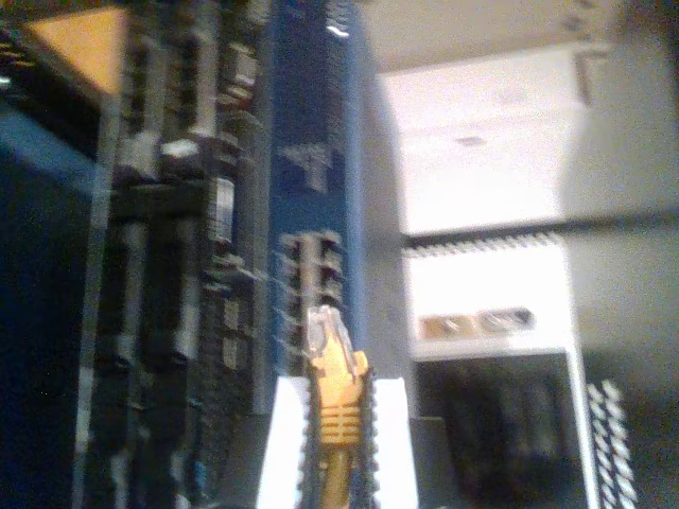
Is the separation between the point at (55, 105) and the camera under 25cm? Reply YES or NO.
=> NO.
camera to the point at (197, 36) distance pls
=> Approx. 32.7cm.
Is the point at (46, 36) further back in the scene than the point at (323, 211)? Reply YES or NO.
=> YES.
